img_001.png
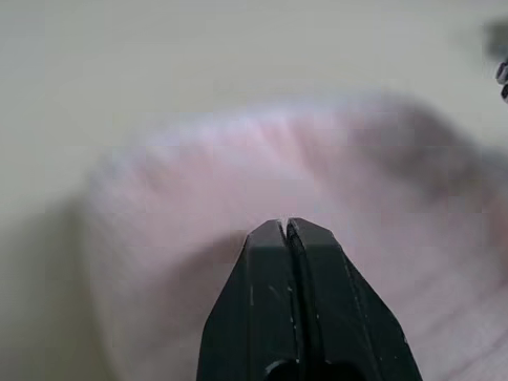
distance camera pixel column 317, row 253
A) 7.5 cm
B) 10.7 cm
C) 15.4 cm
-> A
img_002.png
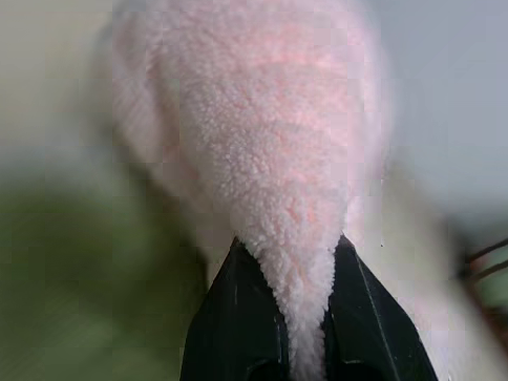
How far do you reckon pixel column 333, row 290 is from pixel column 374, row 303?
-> 0.7 cm
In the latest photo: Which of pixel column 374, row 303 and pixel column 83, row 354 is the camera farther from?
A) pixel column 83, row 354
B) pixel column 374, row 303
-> A
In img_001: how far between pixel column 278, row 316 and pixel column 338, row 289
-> 1.2 cm
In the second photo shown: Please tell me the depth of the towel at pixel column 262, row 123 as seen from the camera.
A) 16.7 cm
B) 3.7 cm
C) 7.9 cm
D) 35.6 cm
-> C
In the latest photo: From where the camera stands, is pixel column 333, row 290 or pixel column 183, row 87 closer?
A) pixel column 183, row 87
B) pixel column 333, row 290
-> B
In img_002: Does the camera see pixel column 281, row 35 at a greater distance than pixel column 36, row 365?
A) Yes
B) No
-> B
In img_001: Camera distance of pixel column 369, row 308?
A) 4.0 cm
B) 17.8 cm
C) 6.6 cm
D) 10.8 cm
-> C
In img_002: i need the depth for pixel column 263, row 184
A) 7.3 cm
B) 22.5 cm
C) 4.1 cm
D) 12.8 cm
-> A
